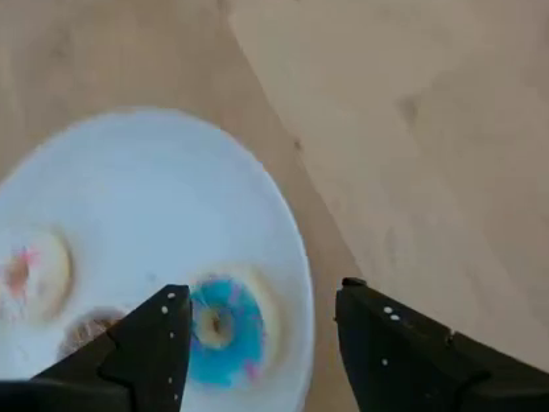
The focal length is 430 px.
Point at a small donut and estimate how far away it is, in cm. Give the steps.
Pixel: (28, 264)
Opposite edges: (26, 229), (26, 321)
Size in pixels = 321 − 229 = 92 px
Physical size ≈ 5.1 cm
Distance from the camera = focal length × physical size / size in pixels = 430 × 5.1 / 92 = 23.8 cm
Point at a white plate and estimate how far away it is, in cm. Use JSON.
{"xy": [160, 198], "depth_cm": 21.2}
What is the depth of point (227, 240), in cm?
18.8
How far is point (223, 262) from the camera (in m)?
0.186
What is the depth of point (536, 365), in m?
0.143
